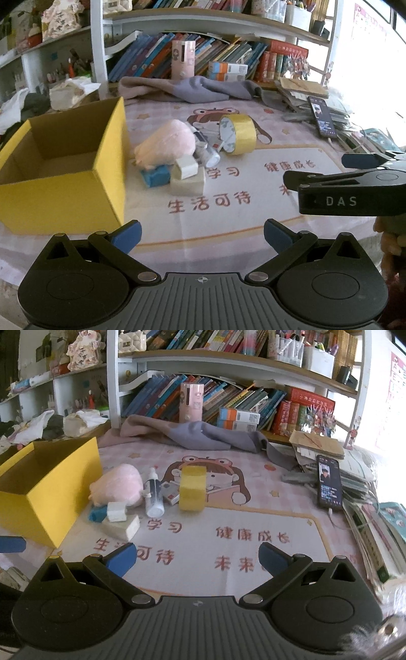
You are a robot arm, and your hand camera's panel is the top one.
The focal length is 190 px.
is the blue block at (155, 176) thinner than 5 centimetres across
True or false? true
Could you estimate how far the yellow tape roll at (238, 133) is from the camera? Tell me briefly. Roughly 33.0 centimetres from the viewpoint.
Which one is closer to the lens, the open yellow cardboard box at (63, 193) or the pink plush at (167, 145), in this image? Tell me briefly. The open yellow cardboard box.
Need to know how long the blue block at (155, 176) is before moving on. Tell me briefly. About 4.5 centimetres, I think.
